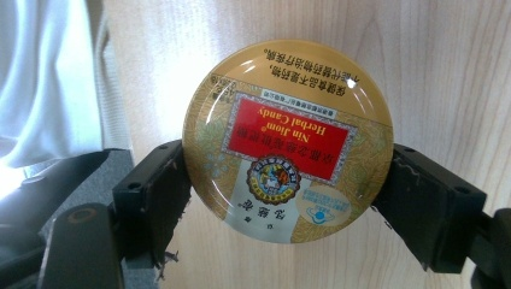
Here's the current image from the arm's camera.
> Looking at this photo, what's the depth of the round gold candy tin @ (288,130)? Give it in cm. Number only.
8.1
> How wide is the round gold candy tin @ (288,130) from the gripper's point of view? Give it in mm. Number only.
67
